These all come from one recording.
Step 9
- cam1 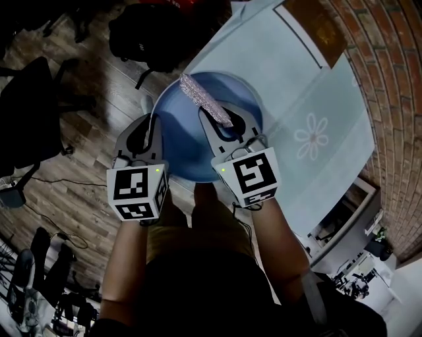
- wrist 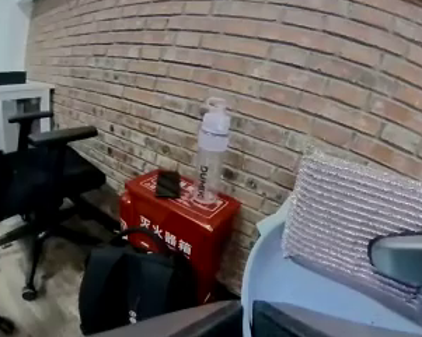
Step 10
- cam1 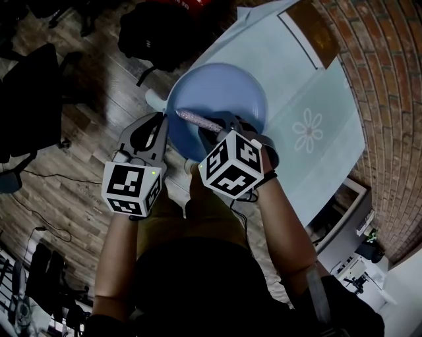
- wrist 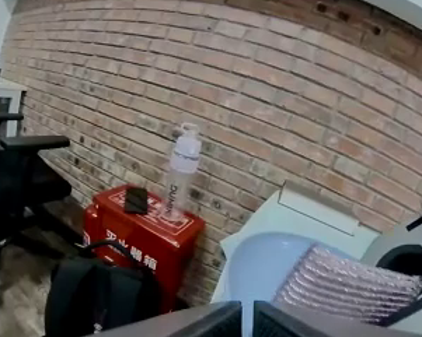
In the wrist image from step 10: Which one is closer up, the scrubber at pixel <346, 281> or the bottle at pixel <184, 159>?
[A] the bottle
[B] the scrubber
[B]
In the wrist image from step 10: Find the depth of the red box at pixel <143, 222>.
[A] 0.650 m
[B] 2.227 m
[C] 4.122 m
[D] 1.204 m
[A]
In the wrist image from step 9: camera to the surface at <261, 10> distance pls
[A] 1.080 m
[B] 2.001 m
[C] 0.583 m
[C]
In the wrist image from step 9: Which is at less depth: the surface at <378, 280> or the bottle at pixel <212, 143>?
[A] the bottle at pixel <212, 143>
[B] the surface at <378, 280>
[B]
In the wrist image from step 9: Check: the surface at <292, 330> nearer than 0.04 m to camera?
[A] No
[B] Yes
[A]
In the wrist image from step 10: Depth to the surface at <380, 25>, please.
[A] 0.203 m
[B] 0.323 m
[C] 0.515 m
[C]
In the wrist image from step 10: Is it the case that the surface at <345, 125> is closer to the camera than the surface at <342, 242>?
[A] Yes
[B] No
[B]
